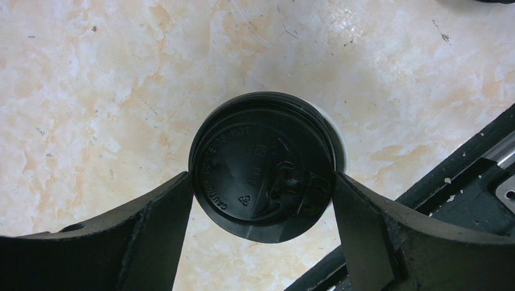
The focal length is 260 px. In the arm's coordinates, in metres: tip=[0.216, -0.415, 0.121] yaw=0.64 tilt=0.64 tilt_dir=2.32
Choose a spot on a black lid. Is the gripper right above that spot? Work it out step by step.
Black lid: pixel (267, 151)
Spot straight below the gripper: (262, 179)
Gap right in the picture ~ 0.003 m
Gap up in the picture ~ 0.017 m
Picture right, in the arm's axes = (cos(yaw), sin(yaw)) = (cos(0.64), sin(0.64)) = (0.802, 0.597)
Picture up, in the arm's axes = (-sin(yaw), cos(yaw)) = (-0.597, 0.802)
Move = gap right * picture right + gap up * picture up = 0.003 * (0.802, 0.597) + 0.017 * (-0.597, 0.802) = (-0.008, 0.015) m
Target = tip + move = (0.216, -0.415) + (-0.008, 0.015) = (0.208, -0.400) m
Length of the move = sqrt((-0.008)**2 + 0.015**2) = 0.017 m
Lined up (within 0.02 m)? 0.017 < 0.02, so yes
